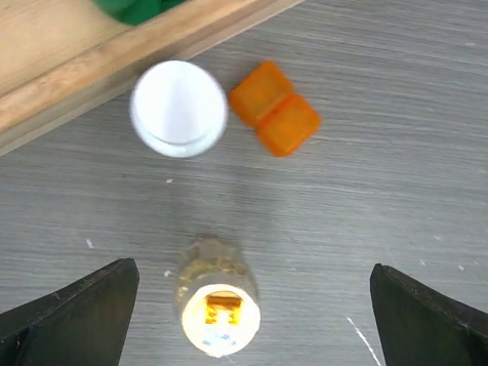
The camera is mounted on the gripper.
For the orange pill box seen at x=266, y=103, what's the left/right correction for the gripper?
0.6 centimeters right.

What forward advance puts the fingertips level with the orange pill box seen at x=266, y=103?
14.1 centimeters.

